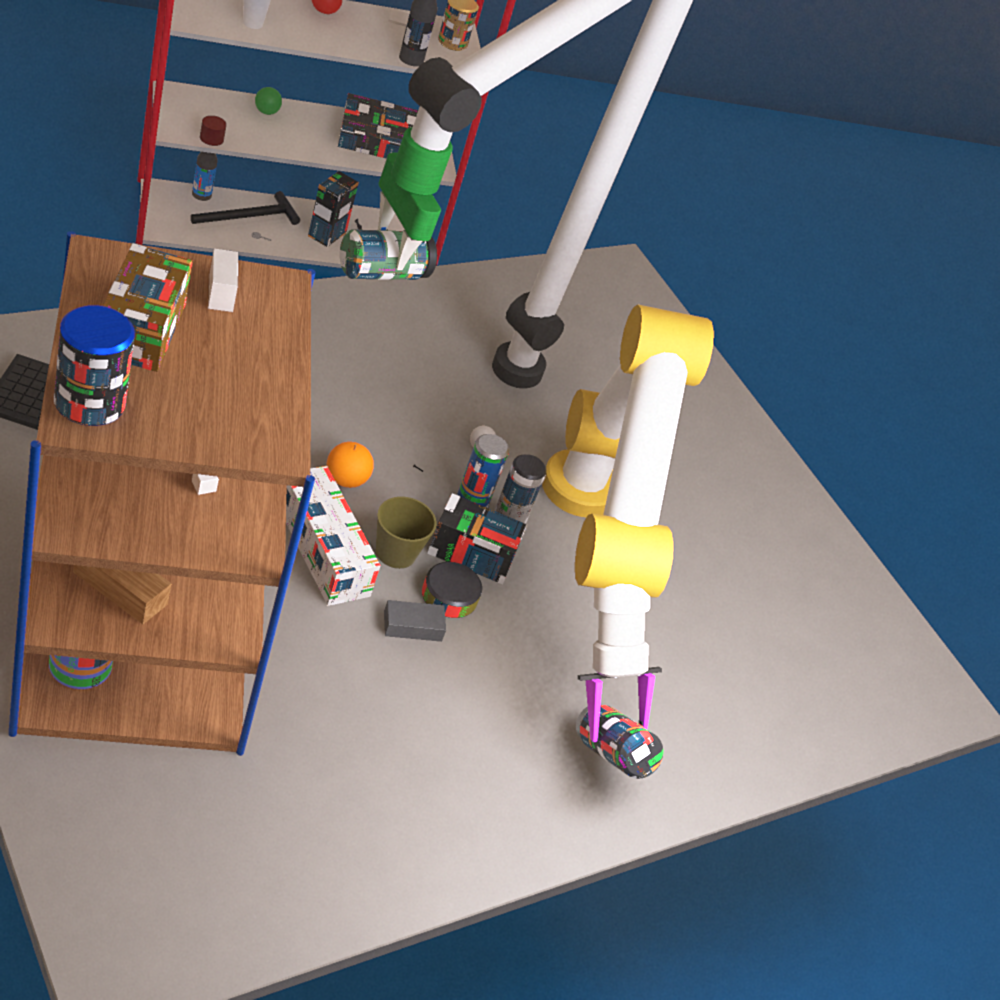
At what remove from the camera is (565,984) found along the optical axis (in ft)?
9.387

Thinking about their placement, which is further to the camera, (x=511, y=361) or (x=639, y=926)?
(x=639, y=926)

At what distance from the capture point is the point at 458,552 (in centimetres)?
237.4

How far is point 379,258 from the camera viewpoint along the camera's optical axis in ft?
7.365

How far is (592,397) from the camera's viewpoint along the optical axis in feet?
7.999

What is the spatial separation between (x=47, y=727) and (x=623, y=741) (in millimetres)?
734

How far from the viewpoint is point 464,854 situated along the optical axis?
205.2 centimetres

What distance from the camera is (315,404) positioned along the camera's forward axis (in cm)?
255.3

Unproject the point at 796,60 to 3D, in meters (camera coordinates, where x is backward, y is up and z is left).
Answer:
(-5.125, 1.417, -0.956)

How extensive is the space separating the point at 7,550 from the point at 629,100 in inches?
43.49

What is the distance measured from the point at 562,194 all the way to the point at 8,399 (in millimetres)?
2514

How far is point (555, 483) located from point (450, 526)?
24.9cm

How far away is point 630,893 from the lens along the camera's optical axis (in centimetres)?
302.9

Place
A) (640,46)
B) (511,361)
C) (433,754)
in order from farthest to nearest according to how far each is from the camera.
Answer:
(511,361) > (640,46) > (433,754)

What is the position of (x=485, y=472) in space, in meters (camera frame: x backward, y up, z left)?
(-2.403, 0.042, 0.022)

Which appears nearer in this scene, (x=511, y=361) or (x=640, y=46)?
(x=640, y=46)

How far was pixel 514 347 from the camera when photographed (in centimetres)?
268.0
